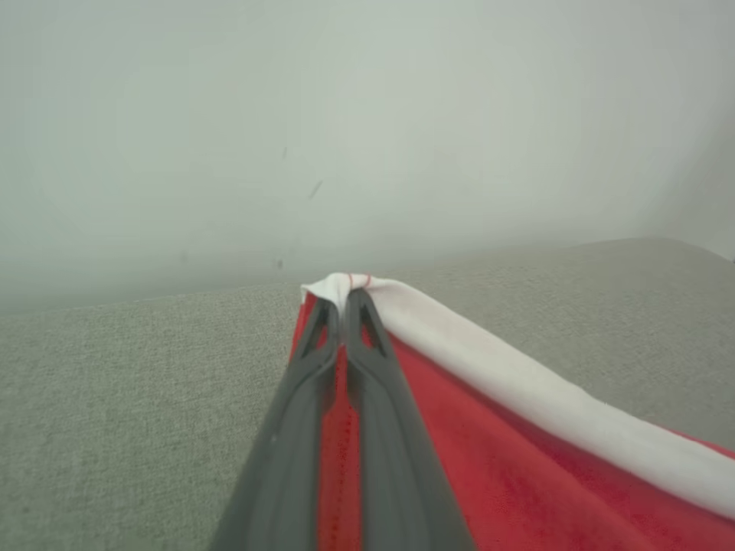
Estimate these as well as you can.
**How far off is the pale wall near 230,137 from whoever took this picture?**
~29.1 centimeters

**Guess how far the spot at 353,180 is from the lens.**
~36.7 centimeters

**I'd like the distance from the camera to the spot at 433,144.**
~38.0 centimeters

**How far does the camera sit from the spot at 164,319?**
~17.7 centimeters

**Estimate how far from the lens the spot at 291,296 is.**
~21.5 centimeters

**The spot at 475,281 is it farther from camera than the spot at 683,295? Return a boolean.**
false

